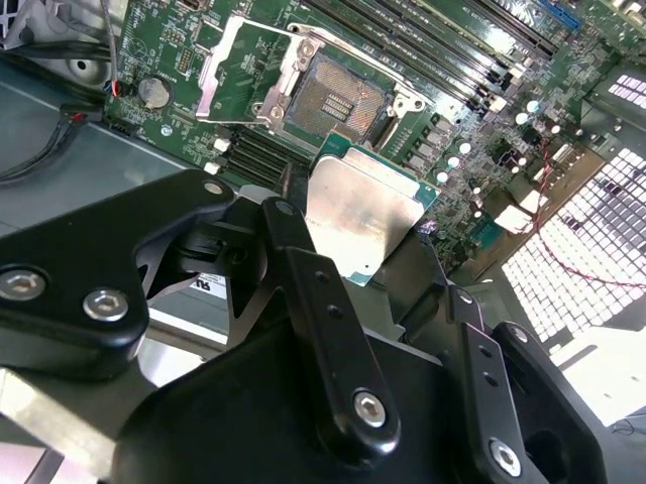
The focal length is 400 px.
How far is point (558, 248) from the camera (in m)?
0.262
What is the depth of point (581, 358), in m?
0.216
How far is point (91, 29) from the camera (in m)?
0.262
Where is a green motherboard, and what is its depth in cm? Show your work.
Location: (238, 86)
Edges: (132, 134), (576, 134)
Span in pixels = 576 - 132 = 444 px
Physical span ≈ 31.4 cm
Depth = focal length × physical span / span in pixels = 400 × 31.4 / 444 = 28.3 cm
